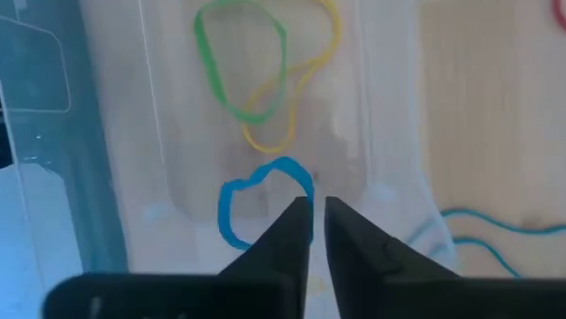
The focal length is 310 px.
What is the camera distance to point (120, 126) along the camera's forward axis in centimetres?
17.8

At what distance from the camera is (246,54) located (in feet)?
0.544

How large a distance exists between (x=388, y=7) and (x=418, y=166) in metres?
0.085

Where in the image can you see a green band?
(237, 62)

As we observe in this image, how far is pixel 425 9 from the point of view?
15.6cm

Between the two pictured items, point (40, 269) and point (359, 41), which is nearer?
point (359, 41)

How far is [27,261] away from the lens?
0.196 metres

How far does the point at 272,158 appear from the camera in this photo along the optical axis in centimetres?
17.3

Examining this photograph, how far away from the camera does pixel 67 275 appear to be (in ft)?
0.632

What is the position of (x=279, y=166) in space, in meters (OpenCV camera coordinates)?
(-0.002, 0.004, 0.173)

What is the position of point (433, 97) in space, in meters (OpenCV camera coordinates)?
(0.080, -0.033, 0.161)

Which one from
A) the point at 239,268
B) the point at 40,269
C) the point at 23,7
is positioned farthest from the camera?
the point at 40,269

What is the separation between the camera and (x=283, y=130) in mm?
170

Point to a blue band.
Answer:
[259,200]

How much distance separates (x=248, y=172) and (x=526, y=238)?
15.9 centimetres

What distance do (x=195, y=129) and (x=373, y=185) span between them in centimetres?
10.5

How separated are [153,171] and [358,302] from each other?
14.5 centimetres

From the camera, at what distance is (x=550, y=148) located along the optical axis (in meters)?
0.160

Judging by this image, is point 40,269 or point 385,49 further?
point 40,269
